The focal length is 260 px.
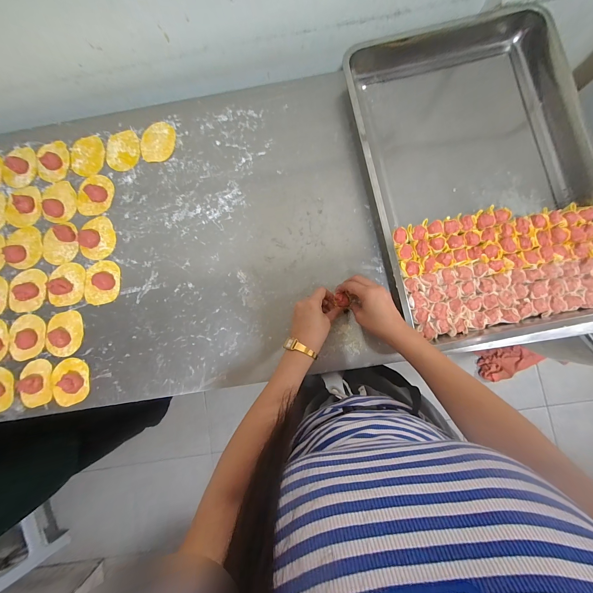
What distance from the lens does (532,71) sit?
504 millimetres

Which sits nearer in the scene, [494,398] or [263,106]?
[494,398]

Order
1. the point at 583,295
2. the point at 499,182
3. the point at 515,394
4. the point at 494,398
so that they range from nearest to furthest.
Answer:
the point at 494,398 < the point at 583,295 < the point at 499,182 < the point at 515,394

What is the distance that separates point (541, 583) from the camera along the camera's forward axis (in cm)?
12.9

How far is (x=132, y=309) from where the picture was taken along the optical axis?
516 millimetres

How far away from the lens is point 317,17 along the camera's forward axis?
502mm

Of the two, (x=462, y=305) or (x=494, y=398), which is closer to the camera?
(x=494, y=398)

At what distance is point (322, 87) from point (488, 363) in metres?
1.294

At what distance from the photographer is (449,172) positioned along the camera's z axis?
521 millimetres

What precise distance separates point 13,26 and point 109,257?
383 millimetres

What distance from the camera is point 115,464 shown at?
1.311 meters

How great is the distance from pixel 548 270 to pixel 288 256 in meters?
0.463

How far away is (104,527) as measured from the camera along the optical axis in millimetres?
1277

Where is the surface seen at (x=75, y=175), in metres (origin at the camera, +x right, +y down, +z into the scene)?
(-0.463, -0.253, 0.543)

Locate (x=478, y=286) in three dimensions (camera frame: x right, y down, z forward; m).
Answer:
(0.325, -0.017, 0.462)

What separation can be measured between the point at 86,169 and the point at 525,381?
5.910ft

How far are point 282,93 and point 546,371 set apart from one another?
156.4cm

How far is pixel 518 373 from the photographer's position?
4.103 feet

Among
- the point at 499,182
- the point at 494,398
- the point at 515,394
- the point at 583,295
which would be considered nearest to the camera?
the point at 494,398

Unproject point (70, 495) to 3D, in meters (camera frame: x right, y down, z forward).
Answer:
(-1.059, 0.933, 1.215)

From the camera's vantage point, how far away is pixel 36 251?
20.80 inches

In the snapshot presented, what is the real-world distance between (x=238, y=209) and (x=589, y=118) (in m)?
0.847
